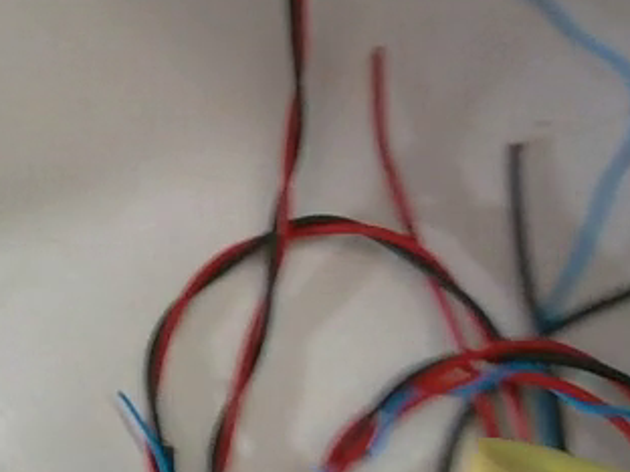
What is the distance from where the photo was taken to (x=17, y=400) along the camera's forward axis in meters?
0.26

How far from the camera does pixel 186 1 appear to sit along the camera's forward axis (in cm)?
28.8

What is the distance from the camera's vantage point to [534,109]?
258 mm

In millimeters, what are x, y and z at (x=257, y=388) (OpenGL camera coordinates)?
(-18, -47, -248)

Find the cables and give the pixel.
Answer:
(350, 317)

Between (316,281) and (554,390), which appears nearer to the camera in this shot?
(554,390)

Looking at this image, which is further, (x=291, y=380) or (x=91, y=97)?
(x=91, y=97)

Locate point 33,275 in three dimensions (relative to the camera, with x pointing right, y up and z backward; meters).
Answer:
(-0.099, -0.014, -0.269)

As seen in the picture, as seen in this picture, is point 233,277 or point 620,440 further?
point 233,277

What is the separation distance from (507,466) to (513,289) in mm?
161

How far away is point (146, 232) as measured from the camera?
267 millimetres

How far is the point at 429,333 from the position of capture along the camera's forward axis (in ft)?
0.80

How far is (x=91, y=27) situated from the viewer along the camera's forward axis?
29.2 centimetres

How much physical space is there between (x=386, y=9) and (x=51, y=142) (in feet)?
0.42

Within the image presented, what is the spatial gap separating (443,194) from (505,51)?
5.2 centimetres

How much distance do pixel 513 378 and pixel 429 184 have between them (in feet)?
0.21

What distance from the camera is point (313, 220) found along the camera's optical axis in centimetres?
25.7

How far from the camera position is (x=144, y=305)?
0.26 metres
